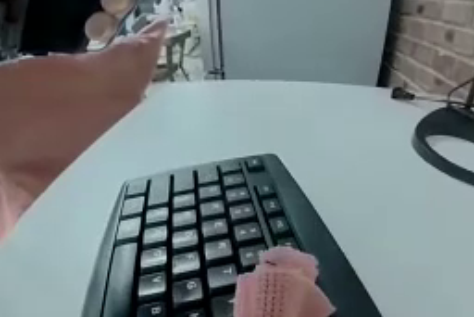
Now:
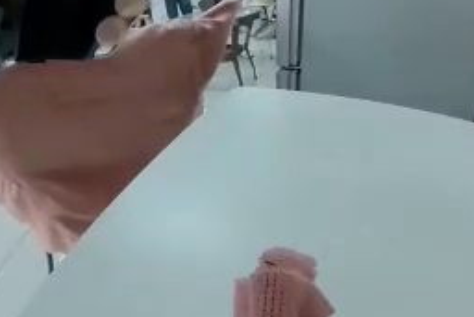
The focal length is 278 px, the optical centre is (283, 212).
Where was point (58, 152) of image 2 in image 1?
[31, 147]
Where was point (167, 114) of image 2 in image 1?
[117, 111]
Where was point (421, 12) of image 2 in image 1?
[316, 12]
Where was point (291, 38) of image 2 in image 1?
[213, 46]
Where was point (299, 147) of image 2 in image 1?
[213, 107]
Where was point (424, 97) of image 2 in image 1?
[330, 81]
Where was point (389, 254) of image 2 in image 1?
[264, 143]
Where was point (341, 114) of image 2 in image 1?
[246, 88]
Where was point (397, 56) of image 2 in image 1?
[301, 51]
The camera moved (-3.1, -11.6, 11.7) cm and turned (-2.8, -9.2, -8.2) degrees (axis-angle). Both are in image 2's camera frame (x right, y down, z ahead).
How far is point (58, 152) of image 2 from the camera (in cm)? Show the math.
Match in image 1: (31, 147)
Lens distortion: too large to triangulate
Depth ≈ 37.1 cm
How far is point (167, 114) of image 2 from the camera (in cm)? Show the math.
Match in image 1: (117, 111)
Lens distortion: too large to triangulate
Depth ≈ 45.0 cm
